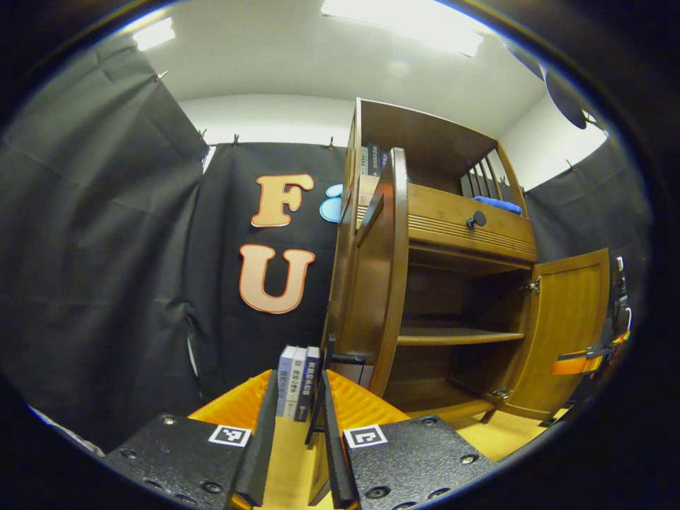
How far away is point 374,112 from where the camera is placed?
0.683 metres

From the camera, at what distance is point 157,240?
2.129 feet

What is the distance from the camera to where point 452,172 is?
3.093 ft

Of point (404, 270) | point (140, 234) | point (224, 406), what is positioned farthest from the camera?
point (140, 234)

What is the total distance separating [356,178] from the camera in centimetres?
48.7

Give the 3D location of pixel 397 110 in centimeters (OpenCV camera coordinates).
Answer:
(23.7, -59.3, 65.4)

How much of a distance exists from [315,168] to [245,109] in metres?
1.151

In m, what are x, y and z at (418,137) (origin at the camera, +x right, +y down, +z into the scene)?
(0.340, -0.534, 0.770)

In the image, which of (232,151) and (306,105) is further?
(306,105)

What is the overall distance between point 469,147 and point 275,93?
1.992m

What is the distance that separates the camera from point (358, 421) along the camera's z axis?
0.250 feet

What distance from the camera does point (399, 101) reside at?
1628mm

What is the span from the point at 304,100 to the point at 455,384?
236.4 cm

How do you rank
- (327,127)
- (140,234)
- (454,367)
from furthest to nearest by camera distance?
1. (327,127)
2. (454,367)
3. (140,234)

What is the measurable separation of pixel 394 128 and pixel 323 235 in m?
0.596

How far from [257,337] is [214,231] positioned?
577 mm

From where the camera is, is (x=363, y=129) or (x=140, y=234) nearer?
(x=140, y=234)

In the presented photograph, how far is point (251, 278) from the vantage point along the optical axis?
2.964 feet

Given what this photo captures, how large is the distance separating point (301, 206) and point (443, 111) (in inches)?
74.29

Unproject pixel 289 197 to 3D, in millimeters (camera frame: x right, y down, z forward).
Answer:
(-228, -306, 1001)

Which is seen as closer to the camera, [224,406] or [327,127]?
[224,406]

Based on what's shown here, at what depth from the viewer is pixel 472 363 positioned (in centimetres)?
66.9

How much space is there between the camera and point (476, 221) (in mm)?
446
